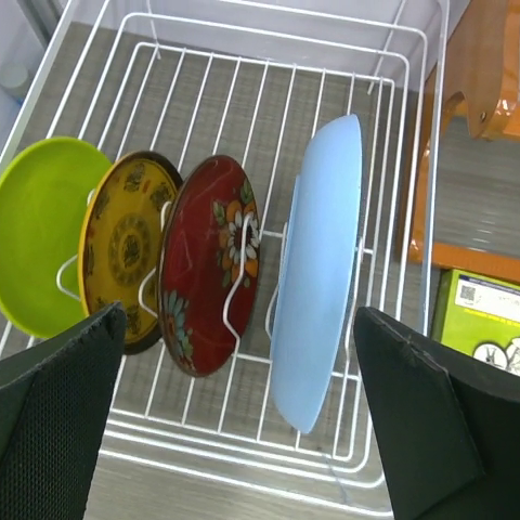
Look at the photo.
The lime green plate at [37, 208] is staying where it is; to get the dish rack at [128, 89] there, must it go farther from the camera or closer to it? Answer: closer
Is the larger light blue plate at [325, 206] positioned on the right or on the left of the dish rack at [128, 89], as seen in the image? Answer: right
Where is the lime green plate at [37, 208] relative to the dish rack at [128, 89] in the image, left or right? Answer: left
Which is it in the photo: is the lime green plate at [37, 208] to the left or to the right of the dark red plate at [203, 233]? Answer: left
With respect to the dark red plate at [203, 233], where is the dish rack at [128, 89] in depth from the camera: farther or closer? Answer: farther
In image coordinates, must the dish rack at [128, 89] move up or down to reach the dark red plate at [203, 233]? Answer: down
